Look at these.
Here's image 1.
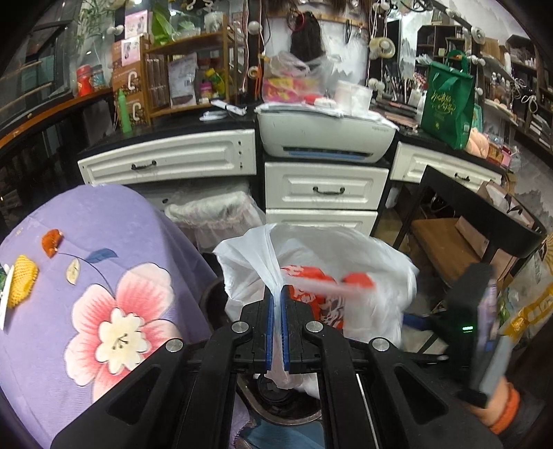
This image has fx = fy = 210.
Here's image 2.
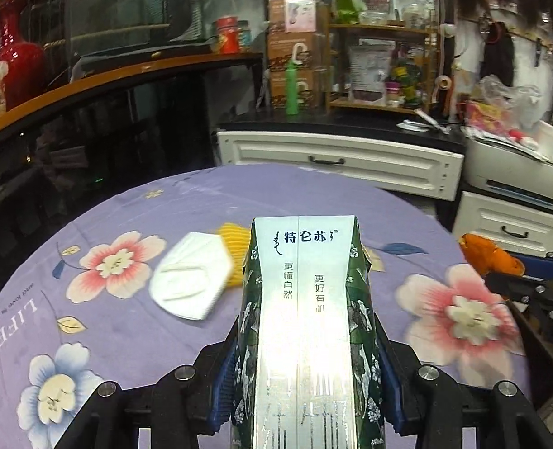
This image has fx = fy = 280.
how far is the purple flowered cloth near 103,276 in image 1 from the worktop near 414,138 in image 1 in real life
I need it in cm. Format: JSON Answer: {"estimate_cm": 84.9}
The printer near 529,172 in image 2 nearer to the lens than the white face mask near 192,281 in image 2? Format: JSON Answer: {"estimate": false}
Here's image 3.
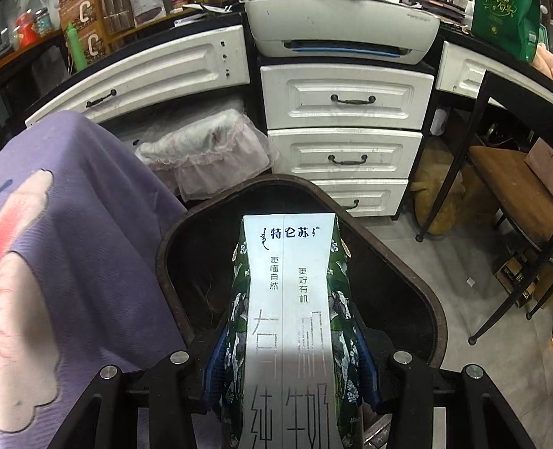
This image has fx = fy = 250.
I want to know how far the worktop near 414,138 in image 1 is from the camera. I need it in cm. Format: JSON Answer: {"estimate_cm": 55.7}
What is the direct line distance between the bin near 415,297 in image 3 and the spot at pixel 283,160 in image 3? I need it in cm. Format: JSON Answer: {"estimate_cm": 54.5}
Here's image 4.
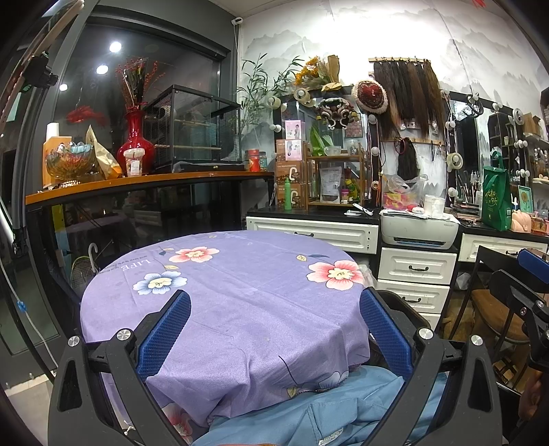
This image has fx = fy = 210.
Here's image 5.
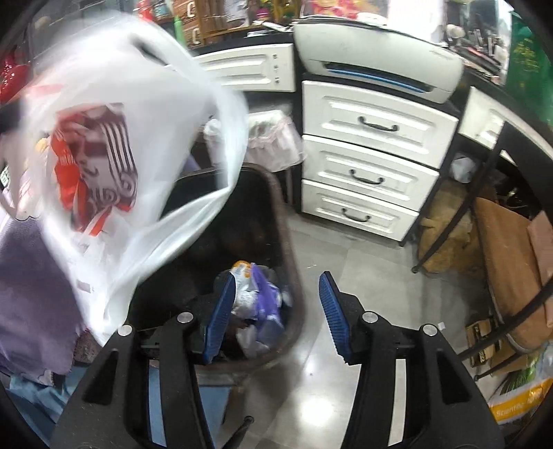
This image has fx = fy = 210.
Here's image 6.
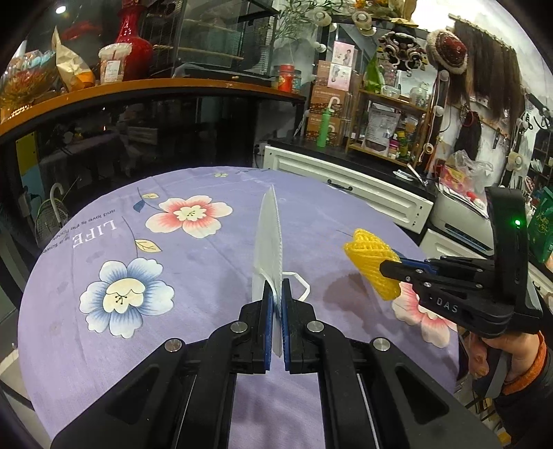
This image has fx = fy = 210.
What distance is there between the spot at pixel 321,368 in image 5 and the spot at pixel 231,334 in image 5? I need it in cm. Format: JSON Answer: {"estimate_cm": 42.2}
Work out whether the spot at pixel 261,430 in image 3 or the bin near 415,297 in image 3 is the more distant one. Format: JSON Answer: {"estimate": "bin near 415,297 in image 3"}
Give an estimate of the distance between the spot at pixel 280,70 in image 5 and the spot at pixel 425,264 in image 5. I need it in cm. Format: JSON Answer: {"estimate_cm": 82.5}
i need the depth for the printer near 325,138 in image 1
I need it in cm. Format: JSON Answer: {"estimate_cm": 54.0}
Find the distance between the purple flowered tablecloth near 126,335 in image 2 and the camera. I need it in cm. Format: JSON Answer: {"estimate_cm": 24.3}
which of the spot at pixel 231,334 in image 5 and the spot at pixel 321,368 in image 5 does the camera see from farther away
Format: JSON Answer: {"estimate": "spot at pixel 321,368 in image 5"}
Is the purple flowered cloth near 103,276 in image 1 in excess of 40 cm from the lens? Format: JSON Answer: {"estimate": false}
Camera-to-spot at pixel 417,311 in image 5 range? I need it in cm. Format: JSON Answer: {"estimate_cm": 61.7}
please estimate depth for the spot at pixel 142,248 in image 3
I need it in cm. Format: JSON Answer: {"estimate_cm": 24.4}
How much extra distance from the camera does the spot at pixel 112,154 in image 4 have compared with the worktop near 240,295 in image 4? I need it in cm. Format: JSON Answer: {"estimate_cm": 57.8}
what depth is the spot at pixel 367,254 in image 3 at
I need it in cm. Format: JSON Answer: {"estimate_cm": 25.4}
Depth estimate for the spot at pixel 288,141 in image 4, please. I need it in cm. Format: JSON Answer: {"estimate_cm": 134.4}
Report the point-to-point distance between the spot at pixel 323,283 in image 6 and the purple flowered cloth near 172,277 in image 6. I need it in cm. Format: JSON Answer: {"estimate_cm": 20.3}
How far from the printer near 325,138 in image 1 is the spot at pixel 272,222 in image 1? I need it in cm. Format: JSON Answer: {"estimate_cm": 35.8}
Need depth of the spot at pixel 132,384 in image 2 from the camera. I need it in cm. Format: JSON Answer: {"estimate_cm": 19.6}
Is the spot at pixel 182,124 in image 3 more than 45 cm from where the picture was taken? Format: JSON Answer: {"estimate": true}
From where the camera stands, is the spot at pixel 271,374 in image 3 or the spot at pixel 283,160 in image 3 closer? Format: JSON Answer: {"estimate": "spot at pixel 271,374 in image 3"}
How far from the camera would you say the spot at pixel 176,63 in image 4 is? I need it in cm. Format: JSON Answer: {"estimate_cm": 116.3}
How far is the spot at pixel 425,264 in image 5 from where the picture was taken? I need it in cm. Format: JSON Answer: {"estimate_cm": 66.2}
